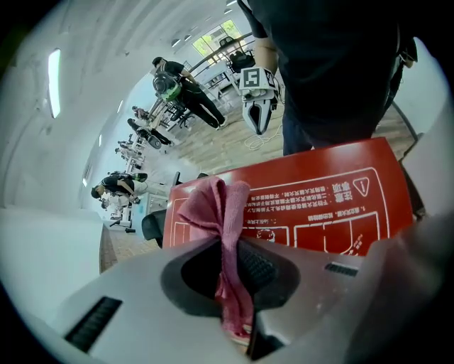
Operator: Estimate the camera's range to the pink cloth at (x=220, y=235). Use millimeters. Return JSON.
Robot: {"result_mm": 96}
Operator: Point (x=216, y=189) and point (x=186, y=128): which one is nearer to the camera? Return JSON.
Robot: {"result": "point (x=216, y=189)"}
Operator: Give me the depth of the red lid at (x=319, y=205). Use millimeters. Return JSON.
Robot: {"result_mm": 76}
Operator: Compare the depth of point (x=210, y=245) and point (x=270, y=132); which is closer to the camera? Return JSON.
Robot: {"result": "point (x=210, y=245)"}
Operator: Distance between the pink cloth at (x=220, y=235) and the red lid at (x=319, y=205) please
Use millimeters. Return JSON.
Robot: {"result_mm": 95}
Operator: How far does the camera sit from point (x=288, y=211)? Use millimeters. Return JSON.
Robot: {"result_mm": 90}
Operator: What is the depth value of point (x=222, y=151)? Use millimeters. Return JSON.
Robot: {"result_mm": 1925}
Operator: How much distance separates the camera from point (x=251, y=209)? Use millimeters. Return JSON.
Robot: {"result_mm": 111}
